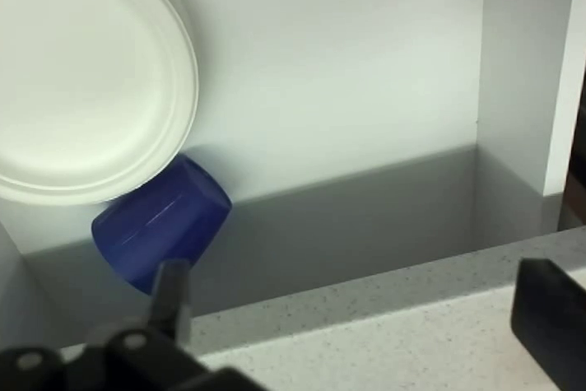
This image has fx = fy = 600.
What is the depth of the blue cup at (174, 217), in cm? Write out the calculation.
True span ≈ 9.6 cm
Opposite edges: (109, 263), (220, 186)
Apparent span = sqrt((220 - 109)^2 + (263 - 186)^2) = 135 px
Distance = focal length * true span / apparent span = 600 * 9.6 / 135 = 42.7 cm
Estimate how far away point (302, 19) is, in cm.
38.9
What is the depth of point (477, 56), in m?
0.415
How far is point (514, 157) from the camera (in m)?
0.399
